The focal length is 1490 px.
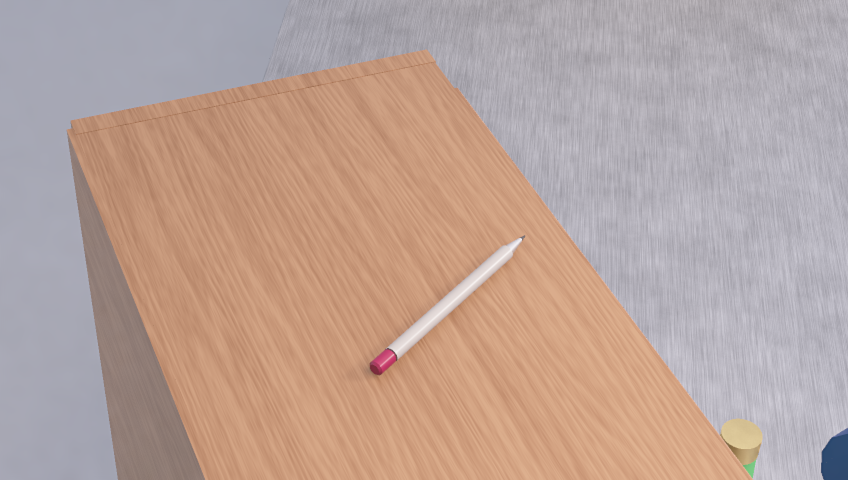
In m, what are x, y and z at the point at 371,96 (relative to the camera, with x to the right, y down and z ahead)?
(-0.028, -0.078, 0.810)

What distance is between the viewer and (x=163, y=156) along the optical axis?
762mm

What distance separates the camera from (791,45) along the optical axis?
6.324ft

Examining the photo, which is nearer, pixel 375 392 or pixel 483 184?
pixel 375 392

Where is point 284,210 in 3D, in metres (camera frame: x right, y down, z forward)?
(-0.068, -0.014, 0.732)

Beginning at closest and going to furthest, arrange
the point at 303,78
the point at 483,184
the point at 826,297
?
the point at 483,184 < the point at 303,78 < the point at 826,297

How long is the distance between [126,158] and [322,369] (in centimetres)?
18.2

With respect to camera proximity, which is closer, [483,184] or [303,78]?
[483,184]

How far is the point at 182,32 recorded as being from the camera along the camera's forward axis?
3.436 metres

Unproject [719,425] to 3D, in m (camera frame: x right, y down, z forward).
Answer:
(0.279, 0.175, 1.410)

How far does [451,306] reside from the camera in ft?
2.216

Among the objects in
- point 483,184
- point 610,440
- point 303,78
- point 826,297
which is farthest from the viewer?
point 826,297

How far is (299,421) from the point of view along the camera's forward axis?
0.625 m

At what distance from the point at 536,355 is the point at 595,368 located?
2.7 cm

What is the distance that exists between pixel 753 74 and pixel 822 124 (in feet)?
0.404

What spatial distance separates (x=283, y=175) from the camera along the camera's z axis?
75.4 centimetres

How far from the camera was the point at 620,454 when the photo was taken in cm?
61.8

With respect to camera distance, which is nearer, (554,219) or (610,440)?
(610,440)

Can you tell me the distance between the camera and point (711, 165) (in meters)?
1.724

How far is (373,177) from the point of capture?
2.477ft

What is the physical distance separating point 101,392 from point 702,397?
139.3cm

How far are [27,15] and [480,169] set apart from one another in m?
2.908

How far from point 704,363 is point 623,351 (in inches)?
32.82
